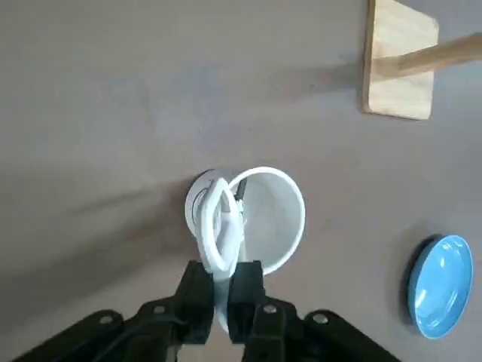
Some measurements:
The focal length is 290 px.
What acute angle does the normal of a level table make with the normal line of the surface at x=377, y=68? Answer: 2°
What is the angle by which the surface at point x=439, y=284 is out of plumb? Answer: 88°
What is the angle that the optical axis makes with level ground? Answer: 61°
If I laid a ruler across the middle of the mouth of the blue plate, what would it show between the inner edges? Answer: 0.188 meters
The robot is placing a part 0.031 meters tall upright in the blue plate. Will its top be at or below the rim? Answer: no
